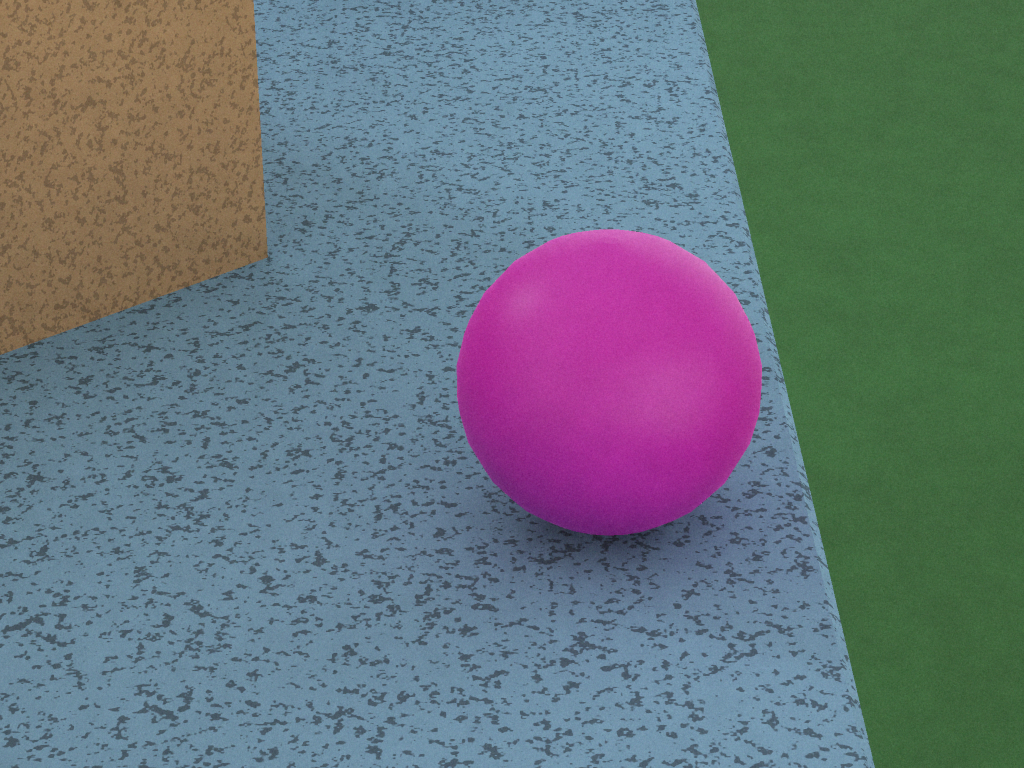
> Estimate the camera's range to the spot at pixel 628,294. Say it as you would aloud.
forty-five centimetres
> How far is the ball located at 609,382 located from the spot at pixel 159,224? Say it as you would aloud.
sixteen centimetres
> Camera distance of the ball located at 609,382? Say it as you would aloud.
forty-four centimetres
